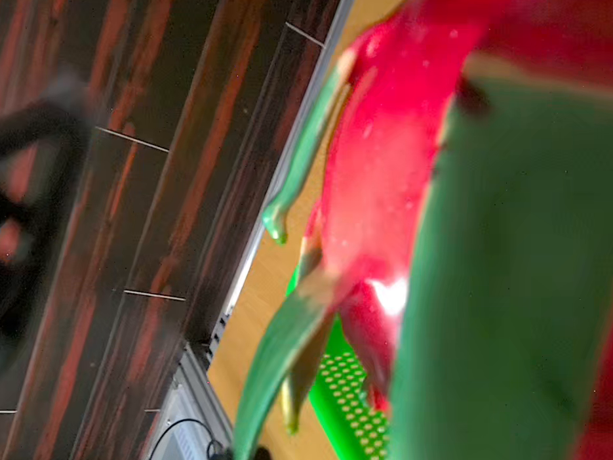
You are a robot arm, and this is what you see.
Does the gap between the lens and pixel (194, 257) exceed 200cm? Nope.
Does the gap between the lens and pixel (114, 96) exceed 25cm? Yep.
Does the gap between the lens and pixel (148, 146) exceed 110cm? Nope.
